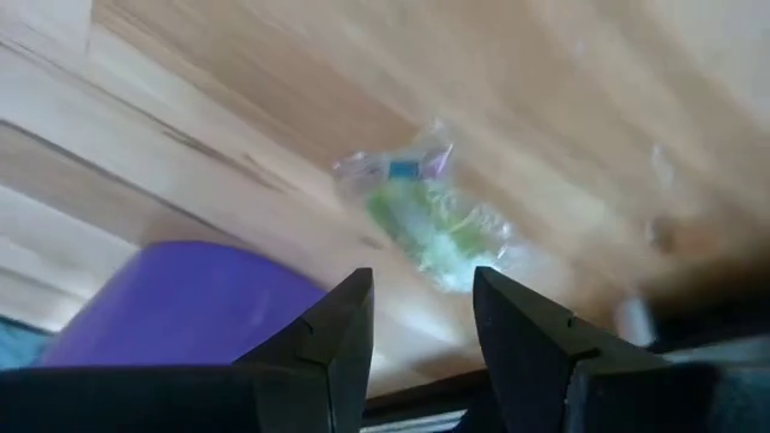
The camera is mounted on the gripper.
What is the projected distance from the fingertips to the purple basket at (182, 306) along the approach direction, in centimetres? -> Approx. 2.4 centimetres
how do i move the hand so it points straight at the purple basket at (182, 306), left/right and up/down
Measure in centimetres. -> 8.6 centimetres to the left, 2.3 centimetres down
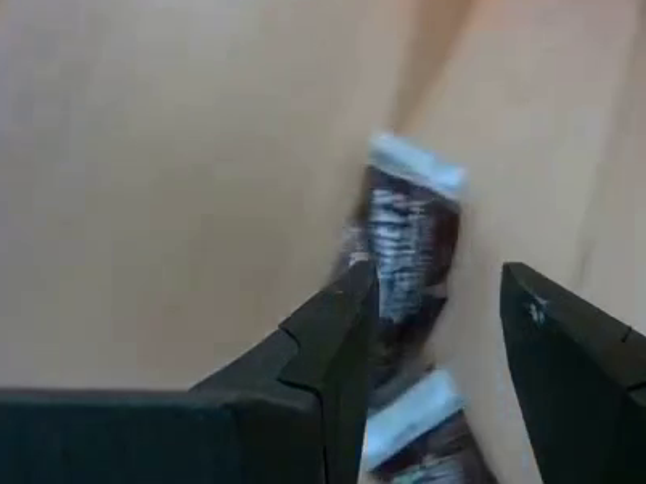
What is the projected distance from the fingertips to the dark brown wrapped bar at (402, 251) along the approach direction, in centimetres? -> Approx. 2.1 centimetres
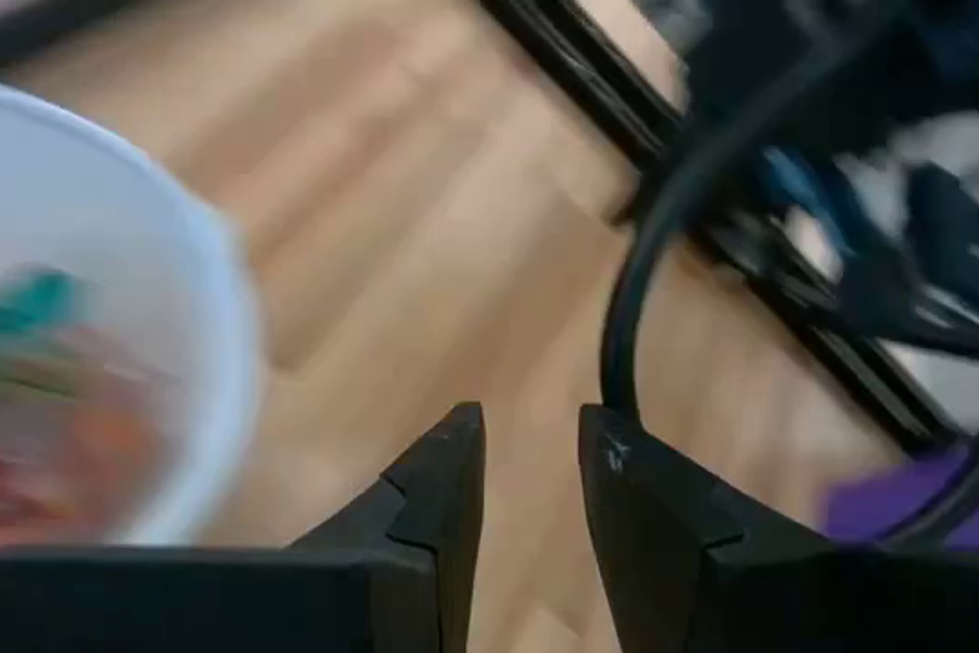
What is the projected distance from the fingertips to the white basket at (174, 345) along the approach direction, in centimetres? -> Approx. 9.0 centimetres
